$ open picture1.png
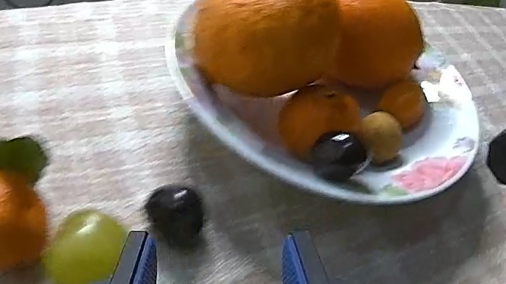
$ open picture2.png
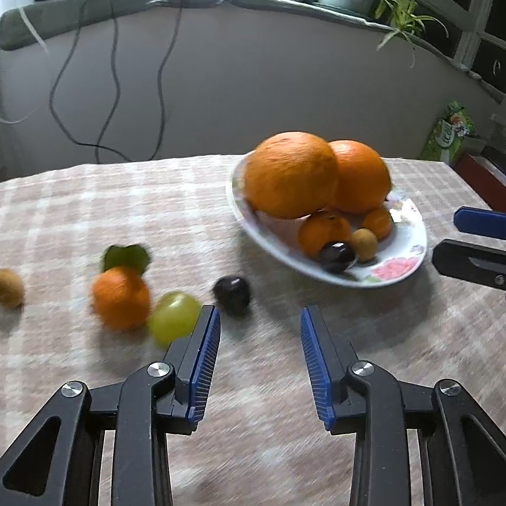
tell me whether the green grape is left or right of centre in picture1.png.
left
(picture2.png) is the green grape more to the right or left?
left
